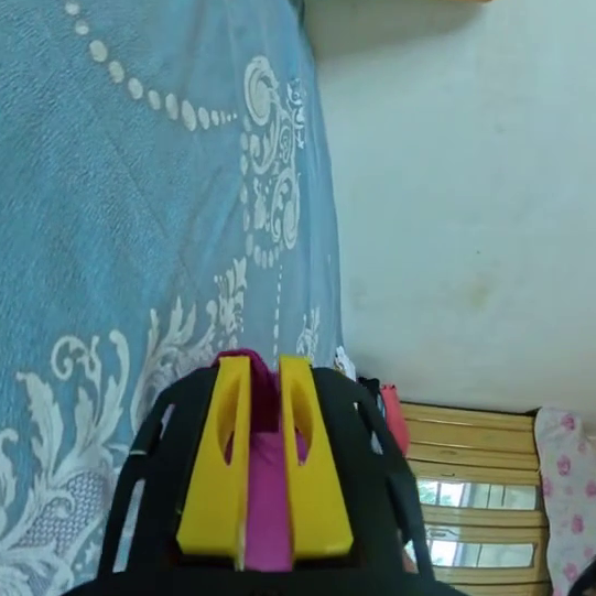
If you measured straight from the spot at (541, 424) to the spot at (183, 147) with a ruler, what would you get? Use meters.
2.608 metres.

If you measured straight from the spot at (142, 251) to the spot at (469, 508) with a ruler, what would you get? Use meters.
2.340 metres.

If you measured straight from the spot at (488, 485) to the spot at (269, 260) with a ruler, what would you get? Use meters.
2.243 metres.

